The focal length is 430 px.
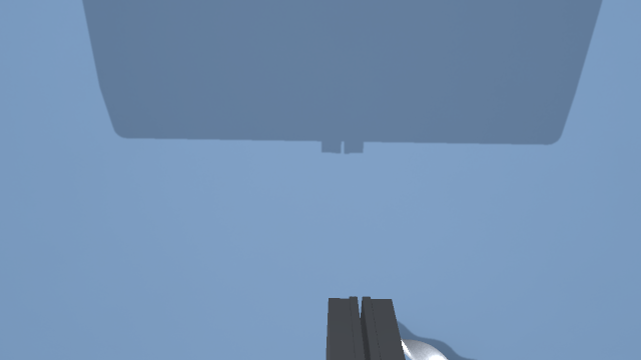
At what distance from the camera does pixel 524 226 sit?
156 millimetres

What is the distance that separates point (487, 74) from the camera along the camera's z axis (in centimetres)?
13.1

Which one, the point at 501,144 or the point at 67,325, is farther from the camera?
the point at 67,325

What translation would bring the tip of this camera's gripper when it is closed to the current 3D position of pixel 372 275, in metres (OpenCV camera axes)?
(0.012, 0.004, 0.070)

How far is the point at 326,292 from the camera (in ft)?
0.55

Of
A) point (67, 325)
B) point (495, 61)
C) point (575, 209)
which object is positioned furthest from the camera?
point (67, 325)

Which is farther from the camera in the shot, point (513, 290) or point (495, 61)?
point (513, 290)

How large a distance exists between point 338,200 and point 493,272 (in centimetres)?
6.8

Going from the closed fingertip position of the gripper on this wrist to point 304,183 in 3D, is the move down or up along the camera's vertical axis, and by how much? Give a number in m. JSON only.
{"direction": "up", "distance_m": 0.031}

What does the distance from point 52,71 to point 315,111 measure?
3.14 inches

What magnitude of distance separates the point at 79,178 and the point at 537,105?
0.15m

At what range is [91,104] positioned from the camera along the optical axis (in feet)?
0.44

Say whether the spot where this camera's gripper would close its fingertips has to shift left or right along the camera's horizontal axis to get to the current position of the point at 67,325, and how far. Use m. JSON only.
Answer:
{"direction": "left", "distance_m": 0.110}

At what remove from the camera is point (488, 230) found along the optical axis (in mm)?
156

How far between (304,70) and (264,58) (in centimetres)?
1.2

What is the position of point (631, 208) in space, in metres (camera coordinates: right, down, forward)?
(0.110, 0.010, 0.153)

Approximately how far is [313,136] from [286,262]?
51 millimetres

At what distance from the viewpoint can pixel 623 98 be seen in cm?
13.5

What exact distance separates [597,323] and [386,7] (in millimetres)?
154

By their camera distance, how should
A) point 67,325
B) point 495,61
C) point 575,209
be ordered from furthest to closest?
point 67,325
point 575,209
point 495,61

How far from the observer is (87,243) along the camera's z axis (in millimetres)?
156

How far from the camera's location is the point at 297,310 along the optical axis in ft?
0.56

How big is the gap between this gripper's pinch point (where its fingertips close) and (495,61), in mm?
88

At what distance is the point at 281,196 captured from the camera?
0.15m

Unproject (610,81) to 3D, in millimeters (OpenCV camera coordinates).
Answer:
(89, -30, 133)

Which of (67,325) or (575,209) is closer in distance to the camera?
(575,209)

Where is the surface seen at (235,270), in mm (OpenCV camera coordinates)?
(-32, 34, 162)
